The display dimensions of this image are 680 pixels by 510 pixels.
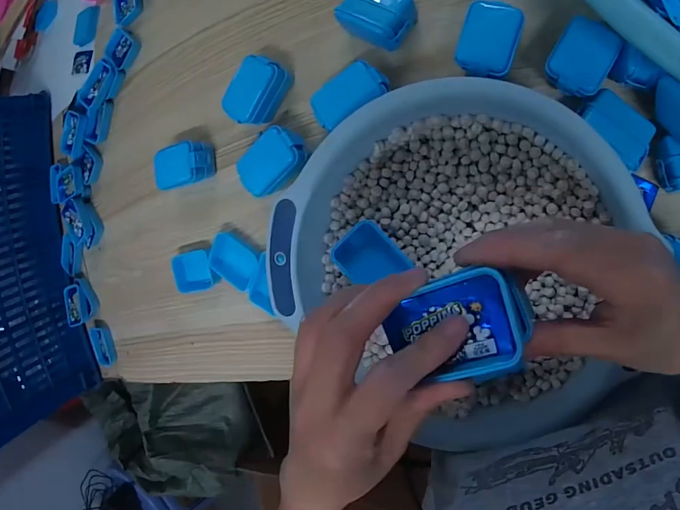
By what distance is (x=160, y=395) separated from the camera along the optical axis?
0.880 meters

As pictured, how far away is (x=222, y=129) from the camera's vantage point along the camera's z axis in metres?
0.416

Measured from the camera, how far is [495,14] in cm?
25.8

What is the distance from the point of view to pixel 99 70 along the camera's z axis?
1.539ft

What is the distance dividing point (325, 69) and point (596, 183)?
25.1cm

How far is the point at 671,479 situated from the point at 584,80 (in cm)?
25.9

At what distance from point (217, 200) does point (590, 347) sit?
38.0 centimetres

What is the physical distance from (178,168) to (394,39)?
233 mm

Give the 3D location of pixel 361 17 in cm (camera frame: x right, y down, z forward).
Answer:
(0.7, -19.2, 30.5)

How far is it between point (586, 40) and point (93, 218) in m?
0.601

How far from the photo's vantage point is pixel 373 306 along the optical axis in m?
0.169

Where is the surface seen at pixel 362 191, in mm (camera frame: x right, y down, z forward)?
(16, -48, 322)

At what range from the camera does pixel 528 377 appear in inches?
11.40

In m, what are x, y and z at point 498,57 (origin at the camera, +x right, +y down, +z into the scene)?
(0.105, -0.146, 0.266)

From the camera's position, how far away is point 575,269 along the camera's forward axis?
5.46 inches

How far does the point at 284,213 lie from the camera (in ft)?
0.997

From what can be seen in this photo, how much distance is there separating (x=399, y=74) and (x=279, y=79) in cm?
10.4

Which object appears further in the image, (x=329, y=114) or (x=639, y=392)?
(x=329, y=114)

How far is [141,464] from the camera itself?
947 millimetres
